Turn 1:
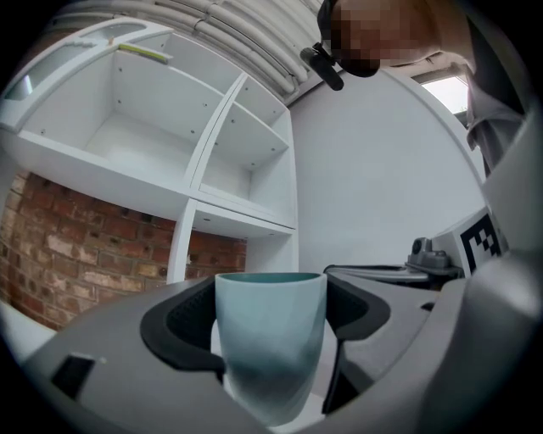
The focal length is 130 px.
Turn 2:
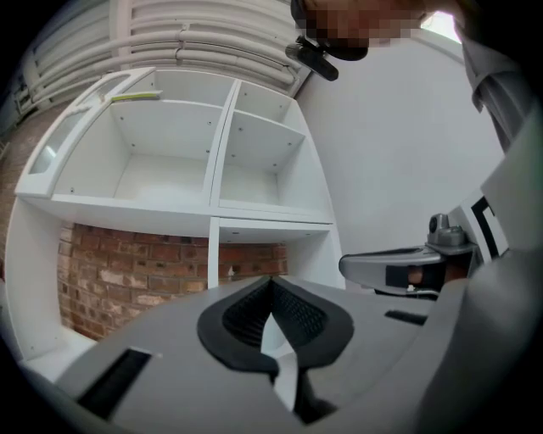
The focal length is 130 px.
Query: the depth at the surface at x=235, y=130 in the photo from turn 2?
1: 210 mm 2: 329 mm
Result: 2: 329 mm
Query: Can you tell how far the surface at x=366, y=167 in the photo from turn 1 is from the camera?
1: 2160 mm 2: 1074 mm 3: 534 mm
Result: 3: 534 mm
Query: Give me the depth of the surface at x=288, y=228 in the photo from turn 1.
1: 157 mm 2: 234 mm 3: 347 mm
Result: 3: 347 mm
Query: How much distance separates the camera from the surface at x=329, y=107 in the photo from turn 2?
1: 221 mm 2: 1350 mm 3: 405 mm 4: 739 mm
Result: 4: 739 mm
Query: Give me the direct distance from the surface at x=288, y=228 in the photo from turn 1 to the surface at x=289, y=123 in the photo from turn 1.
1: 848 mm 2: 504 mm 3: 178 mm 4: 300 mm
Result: 2: 504 mm
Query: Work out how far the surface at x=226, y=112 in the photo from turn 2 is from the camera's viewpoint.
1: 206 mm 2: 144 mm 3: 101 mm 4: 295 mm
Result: 4: 295 mm
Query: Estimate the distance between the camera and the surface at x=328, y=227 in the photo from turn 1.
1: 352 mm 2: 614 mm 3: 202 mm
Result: 2: 614 mm
